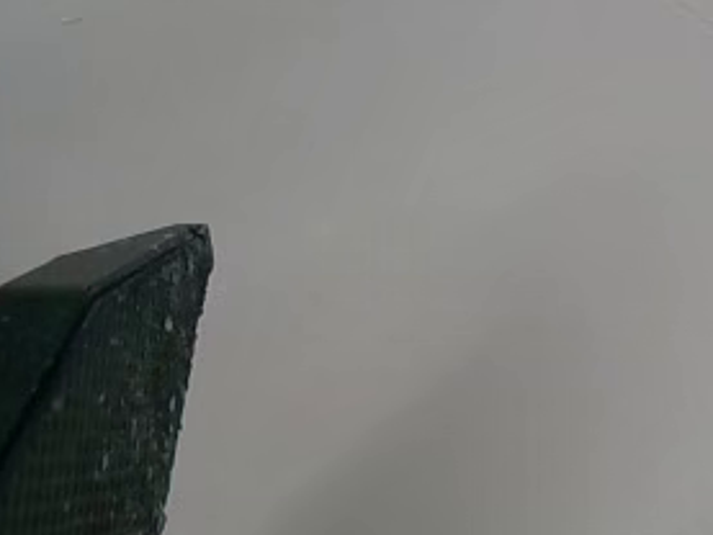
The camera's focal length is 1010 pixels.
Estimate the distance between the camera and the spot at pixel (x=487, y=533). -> 144 mm
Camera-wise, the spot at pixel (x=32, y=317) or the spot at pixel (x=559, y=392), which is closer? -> the spot at pixel (x=32, y=317)
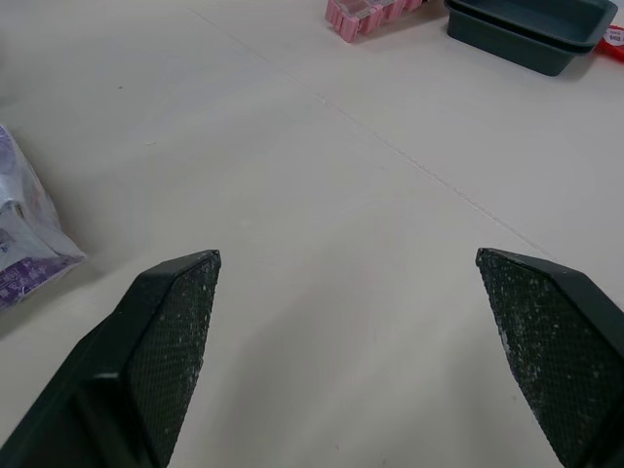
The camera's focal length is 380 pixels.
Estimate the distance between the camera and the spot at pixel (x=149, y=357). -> 61 mm
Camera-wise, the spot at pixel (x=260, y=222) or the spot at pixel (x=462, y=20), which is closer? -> the spot at pixel (x=260, y=222)
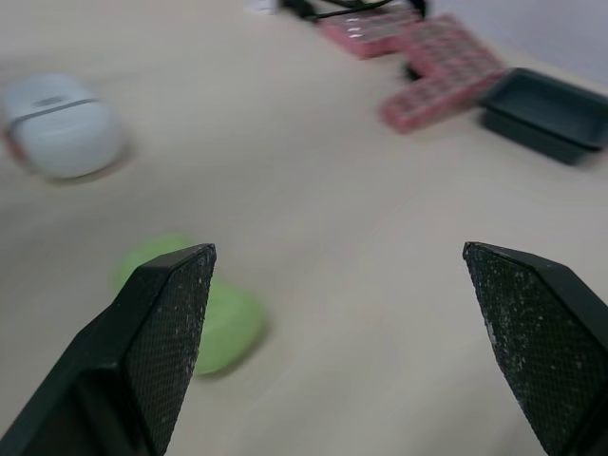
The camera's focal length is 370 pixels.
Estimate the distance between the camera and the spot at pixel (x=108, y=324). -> 61 mm
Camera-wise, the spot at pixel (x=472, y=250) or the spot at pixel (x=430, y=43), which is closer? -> the spot at pixel (x=472, y=250)
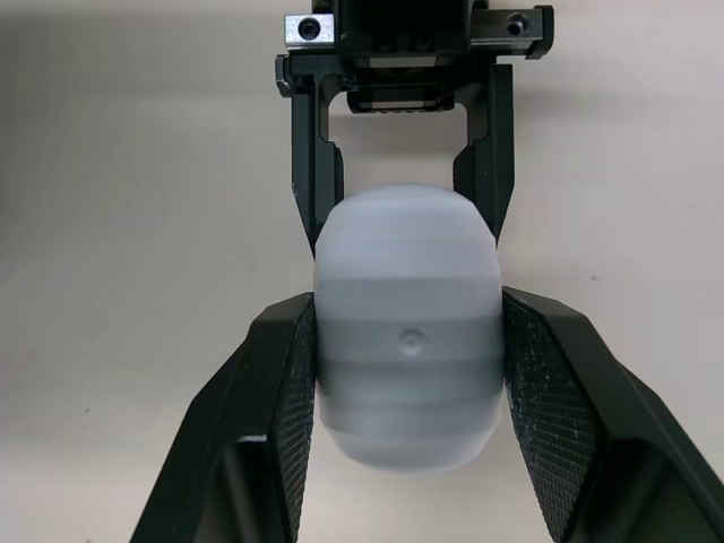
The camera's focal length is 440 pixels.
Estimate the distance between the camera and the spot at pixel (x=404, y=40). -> 119 mm
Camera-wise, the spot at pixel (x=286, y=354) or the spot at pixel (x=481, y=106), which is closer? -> the spot at pixel (x=286, y=354)
